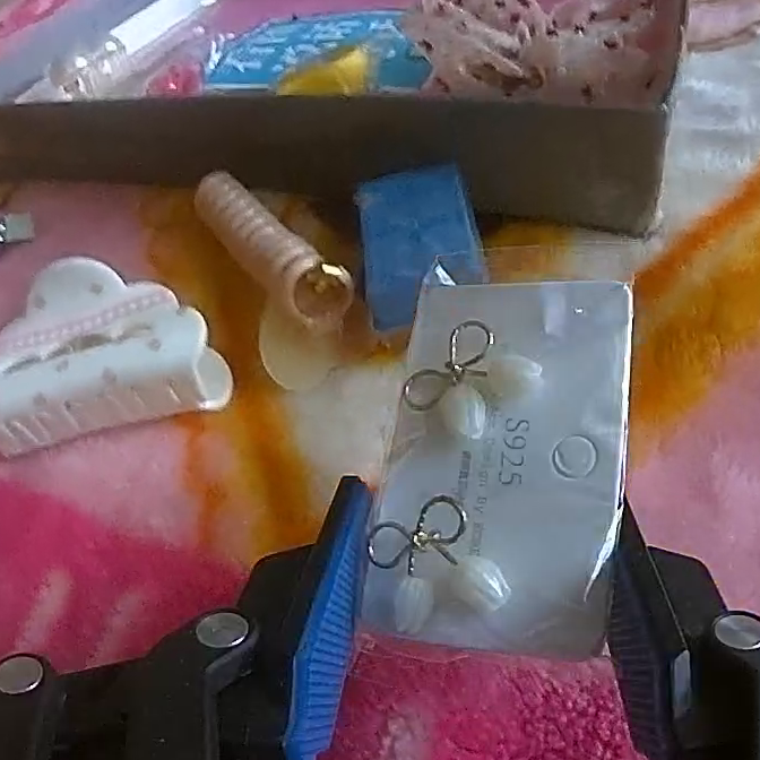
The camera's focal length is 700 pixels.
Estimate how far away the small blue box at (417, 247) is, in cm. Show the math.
True size ≈ 3.0 cm
Opposite edges: (363, 260), (477, 233)
Size in the image = √((477 - 363)² + (260 - 233)²) = 117 px
Depth = focal length × true size / size in the image = 700 × 3.0 / 117 = 17.9 cm
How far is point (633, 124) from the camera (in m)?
0.17
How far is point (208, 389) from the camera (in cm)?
16.8
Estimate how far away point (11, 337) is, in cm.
16.1
